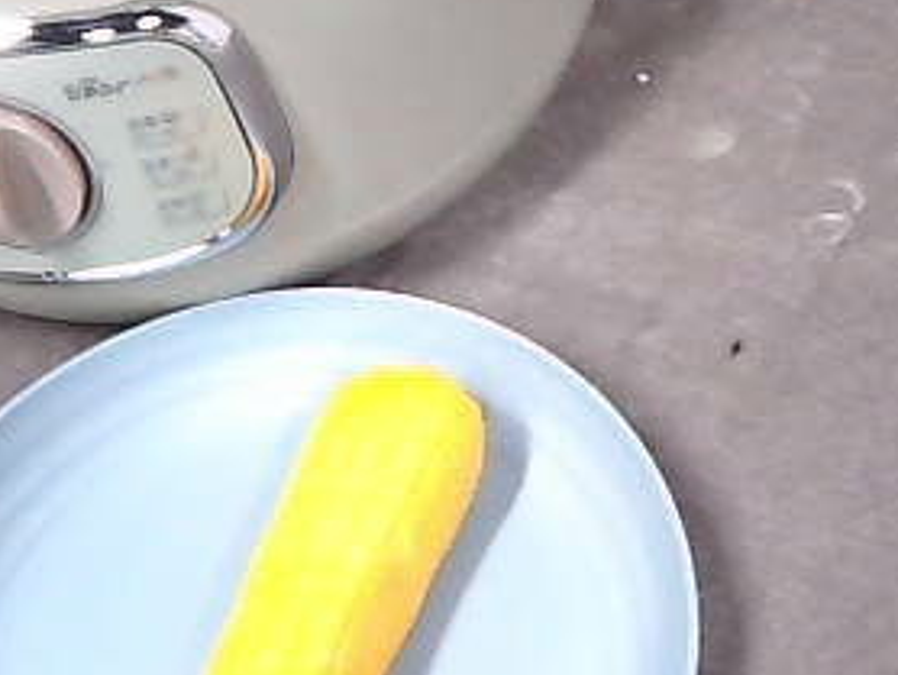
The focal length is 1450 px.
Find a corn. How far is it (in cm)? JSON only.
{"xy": [327, 618], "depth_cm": 31.4}
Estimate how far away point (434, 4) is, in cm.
34.2
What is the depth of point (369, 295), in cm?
37.5
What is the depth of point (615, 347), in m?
0.38
